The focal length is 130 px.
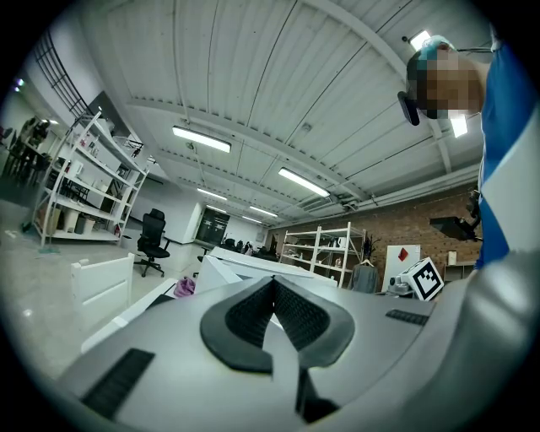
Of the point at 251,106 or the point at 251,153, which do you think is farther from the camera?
the point at 251,153

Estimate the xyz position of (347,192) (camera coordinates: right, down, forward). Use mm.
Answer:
(1924, -632, 2930)

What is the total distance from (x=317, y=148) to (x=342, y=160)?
52.3cm

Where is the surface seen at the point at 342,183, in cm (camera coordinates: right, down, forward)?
(147.4, -71.4, 241.3)

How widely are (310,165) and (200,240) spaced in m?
5.037

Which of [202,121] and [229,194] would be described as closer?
[202,121]

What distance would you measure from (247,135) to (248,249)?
14.665ft

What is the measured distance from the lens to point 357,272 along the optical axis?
77.99 inches

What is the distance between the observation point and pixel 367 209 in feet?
9.081

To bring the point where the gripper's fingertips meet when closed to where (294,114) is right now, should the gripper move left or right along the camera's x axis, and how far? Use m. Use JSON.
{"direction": "right", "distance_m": 0.298}

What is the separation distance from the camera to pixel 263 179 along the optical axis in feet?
11.173

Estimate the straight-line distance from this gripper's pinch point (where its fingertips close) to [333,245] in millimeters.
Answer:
3116

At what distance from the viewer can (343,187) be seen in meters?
2.512

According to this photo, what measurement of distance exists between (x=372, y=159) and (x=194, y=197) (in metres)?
5.740

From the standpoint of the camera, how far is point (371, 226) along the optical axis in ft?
8.258

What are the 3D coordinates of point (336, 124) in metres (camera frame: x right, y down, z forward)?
(0.892, -1.293, 1.410)

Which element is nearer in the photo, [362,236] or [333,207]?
[362,236]

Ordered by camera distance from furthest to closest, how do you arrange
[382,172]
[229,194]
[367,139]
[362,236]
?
1. [229,194]
2. [362,236]
3. [382,172]
4. [367,139]

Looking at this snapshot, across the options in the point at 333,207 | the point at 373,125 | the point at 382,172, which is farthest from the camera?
the point at 333,207

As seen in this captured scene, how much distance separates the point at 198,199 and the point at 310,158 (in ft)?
14.927

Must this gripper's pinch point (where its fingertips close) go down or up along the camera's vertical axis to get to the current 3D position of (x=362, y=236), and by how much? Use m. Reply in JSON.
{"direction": "down", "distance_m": 0.410}

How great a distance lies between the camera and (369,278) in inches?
69.11

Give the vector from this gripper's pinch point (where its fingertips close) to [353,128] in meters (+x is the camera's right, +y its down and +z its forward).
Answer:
(1.138, -1.297, 1.258)

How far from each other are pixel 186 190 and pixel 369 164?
5.946 meters

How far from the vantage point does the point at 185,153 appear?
284.3 centimetres

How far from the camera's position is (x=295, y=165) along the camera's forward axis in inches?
99.58

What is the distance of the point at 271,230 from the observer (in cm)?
575.4
